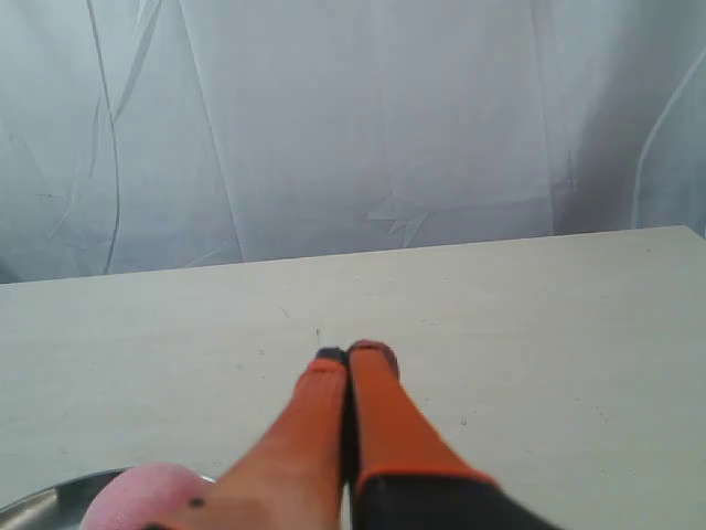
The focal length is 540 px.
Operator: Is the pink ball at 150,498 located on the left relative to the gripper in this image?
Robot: yes
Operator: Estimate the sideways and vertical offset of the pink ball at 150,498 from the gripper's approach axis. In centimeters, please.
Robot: left by 10.8 / down by 16.5
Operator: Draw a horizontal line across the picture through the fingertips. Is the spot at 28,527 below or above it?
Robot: below
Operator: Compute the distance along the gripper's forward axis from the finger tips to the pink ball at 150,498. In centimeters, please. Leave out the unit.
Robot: 13.3
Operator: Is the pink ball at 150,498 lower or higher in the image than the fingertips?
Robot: lower
